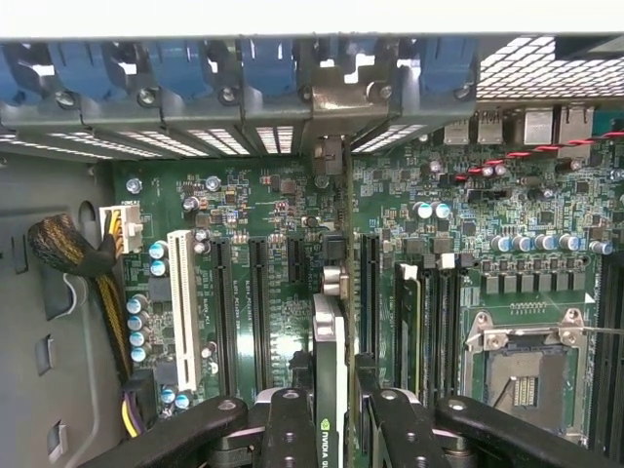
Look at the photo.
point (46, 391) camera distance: 6 inches.
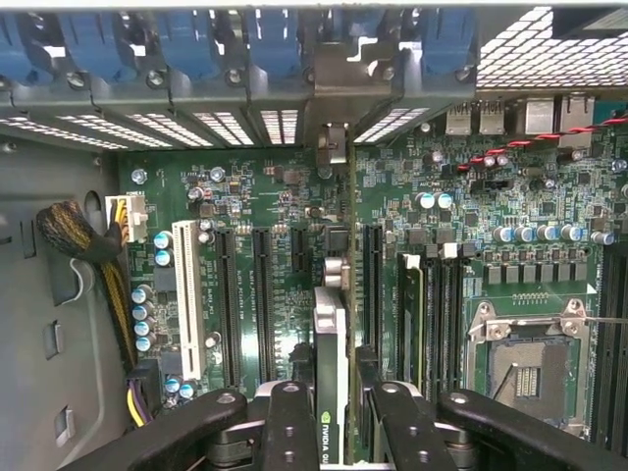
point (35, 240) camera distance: 6 inches.
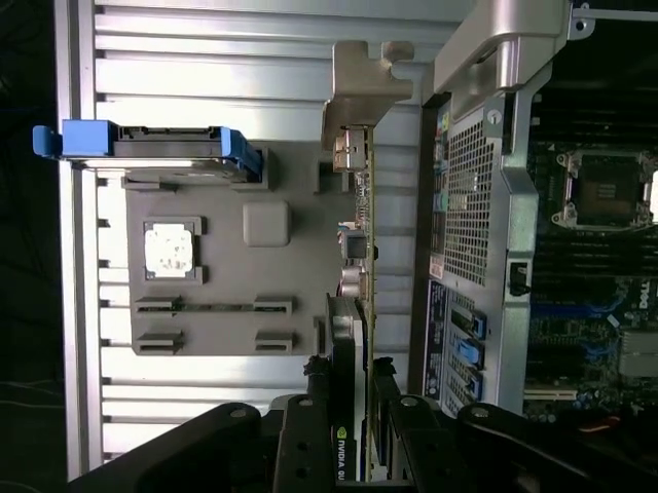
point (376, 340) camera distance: 16 inches.
